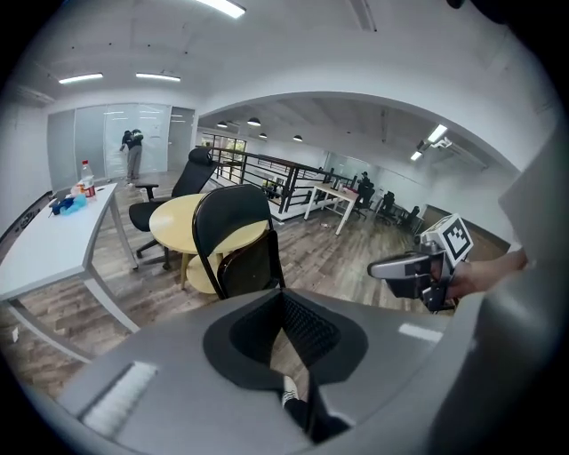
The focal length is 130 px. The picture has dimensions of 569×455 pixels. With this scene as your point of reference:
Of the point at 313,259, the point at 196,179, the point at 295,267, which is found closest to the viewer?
the point at 196,179

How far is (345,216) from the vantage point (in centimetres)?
227.2

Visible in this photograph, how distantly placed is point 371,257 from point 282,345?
2.010 meters

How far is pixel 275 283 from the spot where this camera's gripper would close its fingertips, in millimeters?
815

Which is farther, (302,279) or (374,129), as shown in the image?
(374,129)

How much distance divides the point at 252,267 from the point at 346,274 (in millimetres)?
1383

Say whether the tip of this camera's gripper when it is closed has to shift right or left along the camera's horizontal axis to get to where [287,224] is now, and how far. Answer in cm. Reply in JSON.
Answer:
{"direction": "right", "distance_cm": 12.3}

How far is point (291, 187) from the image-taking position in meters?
2.315

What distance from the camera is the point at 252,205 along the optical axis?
616 millimetres

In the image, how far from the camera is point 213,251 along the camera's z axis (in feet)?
1.419

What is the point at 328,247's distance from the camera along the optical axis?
1.980m

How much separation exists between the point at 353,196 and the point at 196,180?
2.550 meters

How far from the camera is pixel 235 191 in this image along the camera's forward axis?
1.690 ft

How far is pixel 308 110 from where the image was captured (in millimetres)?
4848

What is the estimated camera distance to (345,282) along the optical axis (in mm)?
1393

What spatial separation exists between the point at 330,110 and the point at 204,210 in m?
6.449

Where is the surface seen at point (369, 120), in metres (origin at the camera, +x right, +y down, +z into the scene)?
(3.425, -3.995, 3.800)

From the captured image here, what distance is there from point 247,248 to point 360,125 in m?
6.872

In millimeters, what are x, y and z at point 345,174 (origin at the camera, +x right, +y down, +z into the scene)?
(3414, -2605, 6372)

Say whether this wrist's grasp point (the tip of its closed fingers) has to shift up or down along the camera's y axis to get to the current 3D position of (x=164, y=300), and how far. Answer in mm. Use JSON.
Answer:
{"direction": "down", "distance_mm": 530}

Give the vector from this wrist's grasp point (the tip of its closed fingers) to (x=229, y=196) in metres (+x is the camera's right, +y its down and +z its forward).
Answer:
(-0.201, -0.159, 0.382)

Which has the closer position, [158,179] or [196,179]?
[196,179]

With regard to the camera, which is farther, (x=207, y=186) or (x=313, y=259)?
(x=207, y=186)

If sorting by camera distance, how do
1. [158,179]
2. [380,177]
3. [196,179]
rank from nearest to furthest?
[196,179] → [158,179] → [380,177]

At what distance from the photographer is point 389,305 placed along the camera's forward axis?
1.151 m

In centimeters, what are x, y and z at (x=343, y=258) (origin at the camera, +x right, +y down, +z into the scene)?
(92.2, 49.3, 180.9)

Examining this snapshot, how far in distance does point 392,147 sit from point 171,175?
898.2 cm
